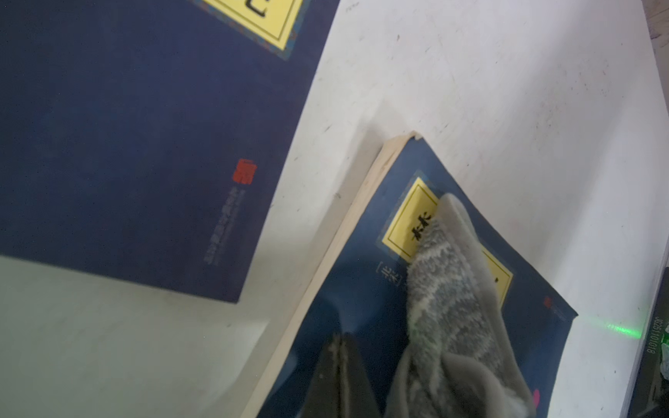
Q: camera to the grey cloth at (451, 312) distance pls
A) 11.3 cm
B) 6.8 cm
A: A
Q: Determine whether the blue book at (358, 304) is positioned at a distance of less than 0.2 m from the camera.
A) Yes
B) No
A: A
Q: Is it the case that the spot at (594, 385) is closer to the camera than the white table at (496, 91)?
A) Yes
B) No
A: B
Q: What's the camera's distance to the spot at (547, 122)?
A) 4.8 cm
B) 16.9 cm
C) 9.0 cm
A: B
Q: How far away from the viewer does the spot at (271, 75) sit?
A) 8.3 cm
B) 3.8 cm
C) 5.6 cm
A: A
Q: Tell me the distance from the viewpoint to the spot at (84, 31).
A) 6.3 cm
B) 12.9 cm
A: A
